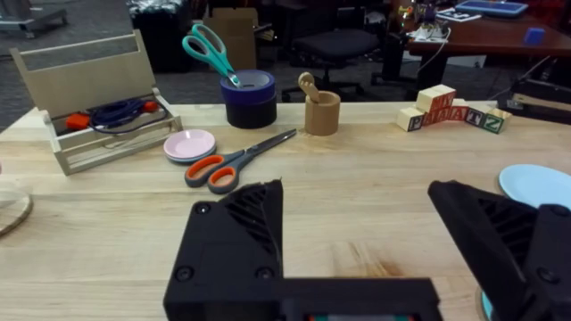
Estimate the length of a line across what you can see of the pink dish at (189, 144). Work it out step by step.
Physical size ≈ 8.0 cm
Edge pixels: (163, 147), (214, 140)
Size in the image = √((214 − 163)² + (147 − 140)²) = 51 px
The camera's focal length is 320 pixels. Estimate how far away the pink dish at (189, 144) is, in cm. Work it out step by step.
Distance = focal length × physical size / size in the image = 320 × 8.0 / 51 = 50.2 cm
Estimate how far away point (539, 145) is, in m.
0.53
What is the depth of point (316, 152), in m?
0.52
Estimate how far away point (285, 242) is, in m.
0.38
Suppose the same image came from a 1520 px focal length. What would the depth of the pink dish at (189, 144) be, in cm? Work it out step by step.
Distance = focal length × physical size / size in the image = 1520 × 8.0 / 51 = 238.4 cm
